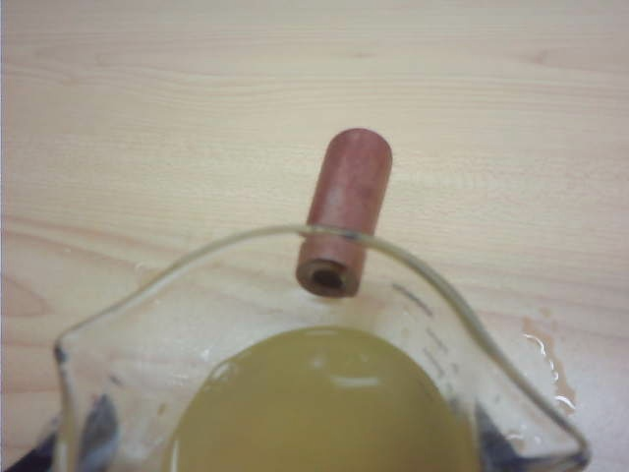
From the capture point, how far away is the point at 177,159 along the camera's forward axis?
0.642 feet

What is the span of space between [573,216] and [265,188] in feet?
0.366

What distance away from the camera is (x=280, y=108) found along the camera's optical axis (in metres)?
0.220

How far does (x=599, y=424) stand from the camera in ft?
0.348

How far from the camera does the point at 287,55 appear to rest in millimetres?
262

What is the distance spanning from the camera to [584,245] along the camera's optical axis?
14.5cm

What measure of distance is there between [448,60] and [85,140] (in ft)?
0.621

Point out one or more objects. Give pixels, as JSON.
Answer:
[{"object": "reddish-brown stub handle", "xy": [344, 206]}]

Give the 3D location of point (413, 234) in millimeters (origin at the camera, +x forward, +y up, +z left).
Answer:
(154, 0, -32)

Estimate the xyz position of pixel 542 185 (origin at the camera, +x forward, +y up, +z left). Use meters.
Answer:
(0.166, 0.018, -0.082)

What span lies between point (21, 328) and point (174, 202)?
6.6cm

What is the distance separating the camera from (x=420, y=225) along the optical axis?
157 mm

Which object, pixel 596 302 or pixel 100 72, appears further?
pixel 100 72

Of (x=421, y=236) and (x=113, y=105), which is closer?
(x=421, y=236)

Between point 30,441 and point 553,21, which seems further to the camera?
point 553,21

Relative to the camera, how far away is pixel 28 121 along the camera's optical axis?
229 millimetres

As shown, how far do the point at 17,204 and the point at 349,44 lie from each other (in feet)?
0.630

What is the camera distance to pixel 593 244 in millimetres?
145
